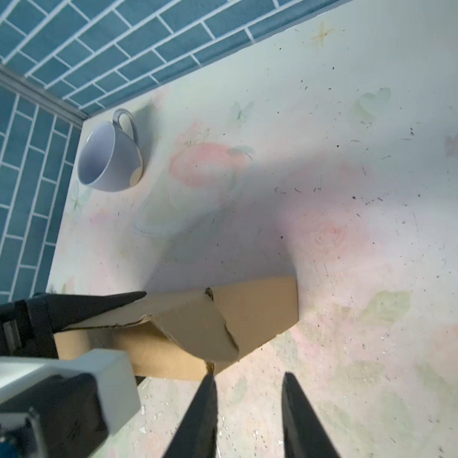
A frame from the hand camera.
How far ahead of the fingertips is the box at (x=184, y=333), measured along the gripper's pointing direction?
The box at (x=184, y=333): 3.2 centimeters.

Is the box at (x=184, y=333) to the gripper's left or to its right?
It's left for the box at (x=184, y=333).

